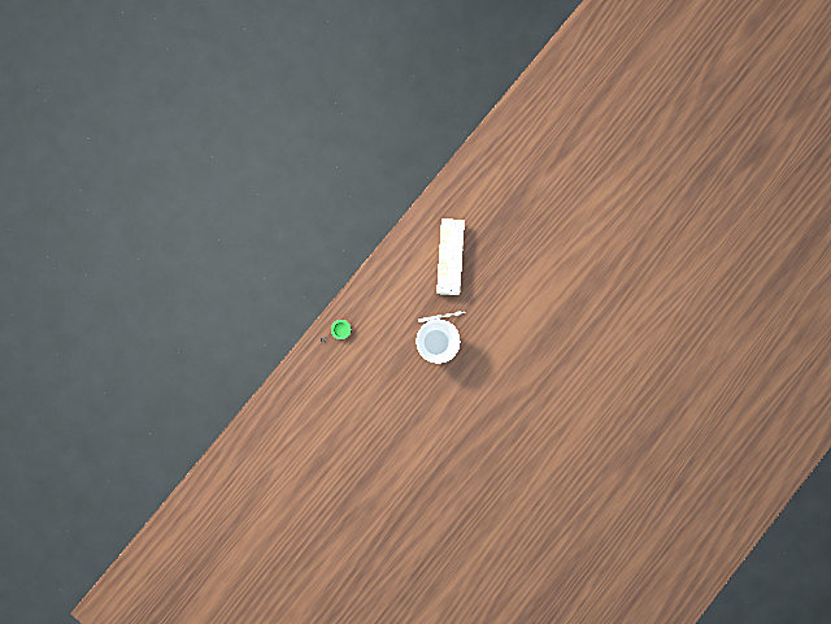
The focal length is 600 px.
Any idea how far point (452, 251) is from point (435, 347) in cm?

about 17.0 centimetres

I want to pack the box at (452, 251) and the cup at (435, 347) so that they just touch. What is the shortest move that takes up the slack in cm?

about 5.6 centimetres

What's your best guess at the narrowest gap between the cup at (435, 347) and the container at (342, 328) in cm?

about 12.3 centimetres

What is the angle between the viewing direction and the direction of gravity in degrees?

about 4 degrees

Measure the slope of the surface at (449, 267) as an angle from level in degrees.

about 0 degrees

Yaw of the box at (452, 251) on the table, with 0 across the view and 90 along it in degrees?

about 86 degrees

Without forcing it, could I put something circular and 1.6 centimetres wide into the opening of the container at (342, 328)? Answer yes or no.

yes

